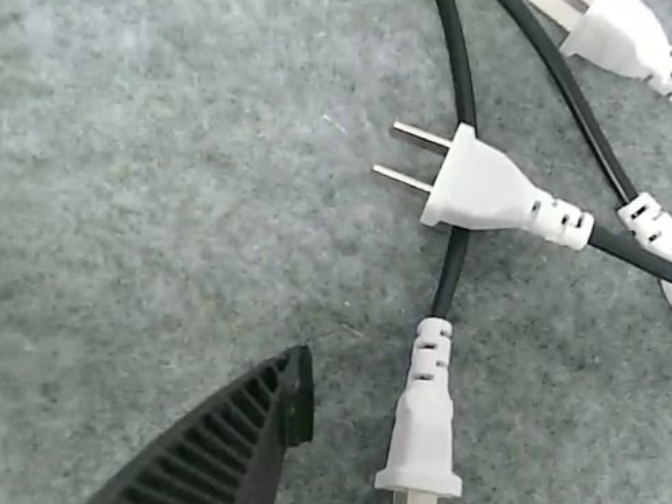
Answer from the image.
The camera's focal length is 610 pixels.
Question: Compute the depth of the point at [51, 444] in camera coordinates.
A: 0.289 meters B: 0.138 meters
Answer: B

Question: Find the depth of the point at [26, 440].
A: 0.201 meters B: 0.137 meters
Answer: B

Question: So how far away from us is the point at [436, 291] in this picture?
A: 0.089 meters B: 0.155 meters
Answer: B

